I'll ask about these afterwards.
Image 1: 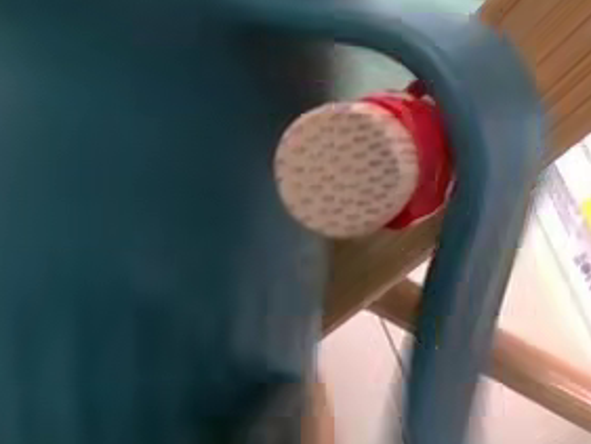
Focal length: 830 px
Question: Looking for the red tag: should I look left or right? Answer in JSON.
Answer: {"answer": "right"}

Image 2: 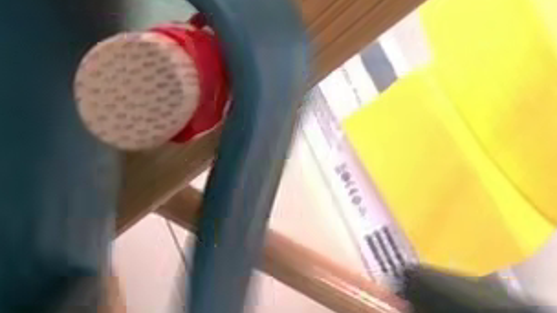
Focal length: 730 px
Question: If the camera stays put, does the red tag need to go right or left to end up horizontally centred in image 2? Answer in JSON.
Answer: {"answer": "right"}

